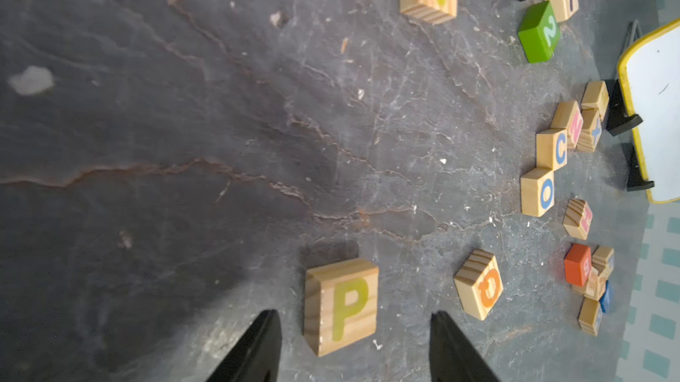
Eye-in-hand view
Of the two ends of the x-interval covering the wooden block near [341, 285] and the red cube near [578, 257], which, left or right, is set by the red cube near [578, 257]?
Right.
Rotate this picture by 180°. Which side is the red cube near [578, 257] on relative to the wooden block near [341, 285], left or right?
Left.
